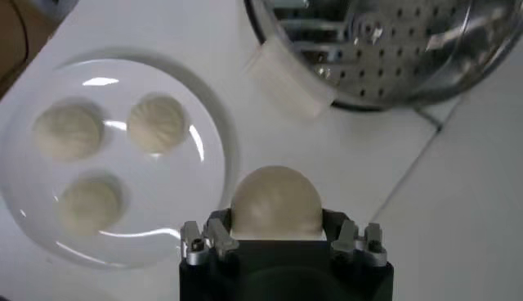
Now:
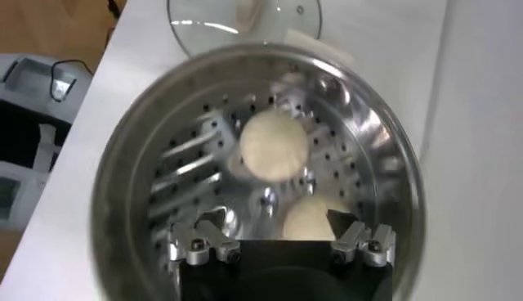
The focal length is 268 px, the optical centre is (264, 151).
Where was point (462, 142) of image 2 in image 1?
out of view
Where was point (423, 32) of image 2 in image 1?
out of view
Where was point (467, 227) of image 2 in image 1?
[492, 146]
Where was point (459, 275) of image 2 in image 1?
[464, 180]
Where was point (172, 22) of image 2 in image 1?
out of view
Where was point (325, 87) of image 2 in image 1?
out of view
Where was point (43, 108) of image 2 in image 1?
out of view
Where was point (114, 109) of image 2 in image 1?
out of view
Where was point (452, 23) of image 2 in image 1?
out of view
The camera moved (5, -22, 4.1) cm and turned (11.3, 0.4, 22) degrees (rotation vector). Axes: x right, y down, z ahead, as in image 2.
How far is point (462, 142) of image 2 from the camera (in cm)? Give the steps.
In image 1: out of view, so can't triangulate
Estimated depth ≈ 52.2 cm
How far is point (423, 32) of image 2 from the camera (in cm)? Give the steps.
In image 1: out of view, so can't triangulate
Estimated depth ≈ 55.6 cm
